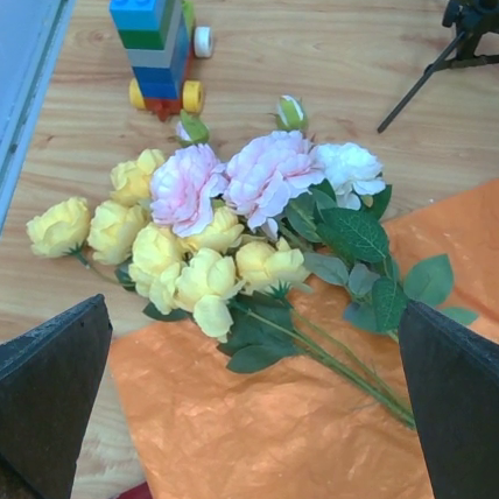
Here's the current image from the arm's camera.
To crop the toy block car at 161,36 out of the photo while keeping the dark red ribbon at 138,497, which edge should you trim from: bottom or top?
Answer:
top
Would the right arm have the shorter reach to the toy block car at 161,36, if arms stood at the photo's left and right edges?
Answer:
no
